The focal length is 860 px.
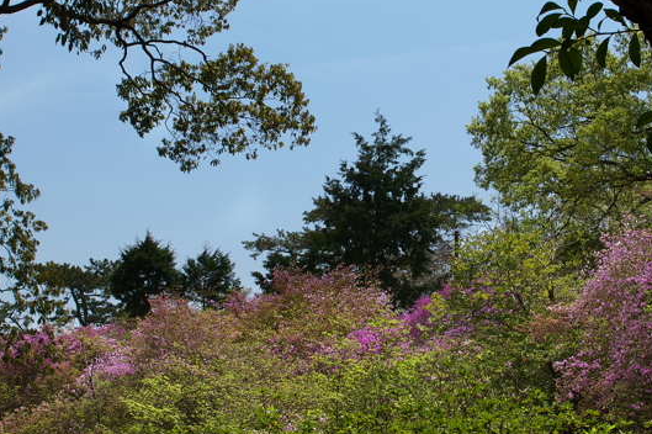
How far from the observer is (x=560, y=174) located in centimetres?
1828

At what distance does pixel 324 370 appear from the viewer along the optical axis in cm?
1305

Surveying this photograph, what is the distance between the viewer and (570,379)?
11061mm

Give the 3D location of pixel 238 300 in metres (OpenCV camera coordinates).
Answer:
(-1.97, 1.90, 19.91)

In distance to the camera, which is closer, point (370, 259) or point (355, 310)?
point (355, 310)

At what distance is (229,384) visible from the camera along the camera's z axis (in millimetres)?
11083

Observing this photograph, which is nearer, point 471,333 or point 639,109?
point 471,333

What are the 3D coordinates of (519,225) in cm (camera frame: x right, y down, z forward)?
(514, 21, 2247)

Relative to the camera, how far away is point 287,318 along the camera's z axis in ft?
58.9

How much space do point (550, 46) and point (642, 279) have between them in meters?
9.14

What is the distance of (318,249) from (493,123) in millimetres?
11680

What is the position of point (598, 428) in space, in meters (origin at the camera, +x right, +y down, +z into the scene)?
(1.41, 1.09, 4.37)

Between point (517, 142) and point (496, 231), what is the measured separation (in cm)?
521

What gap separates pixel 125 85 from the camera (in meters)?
11.2

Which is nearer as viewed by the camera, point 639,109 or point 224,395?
point 224,395

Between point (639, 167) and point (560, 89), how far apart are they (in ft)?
11.1

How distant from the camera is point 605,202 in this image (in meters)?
19.6

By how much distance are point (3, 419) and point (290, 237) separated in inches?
698

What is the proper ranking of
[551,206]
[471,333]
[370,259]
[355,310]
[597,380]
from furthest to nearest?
[370,259] → [551,206] → [355,310] → [471,333] → [597,380]

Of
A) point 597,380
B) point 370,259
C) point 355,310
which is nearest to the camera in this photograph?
point 597,380

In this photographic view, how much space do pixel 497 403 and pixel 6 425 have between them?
11510mm

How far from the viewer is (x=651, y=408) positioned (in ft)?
32.3

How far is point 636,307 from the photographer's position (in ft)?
32.7
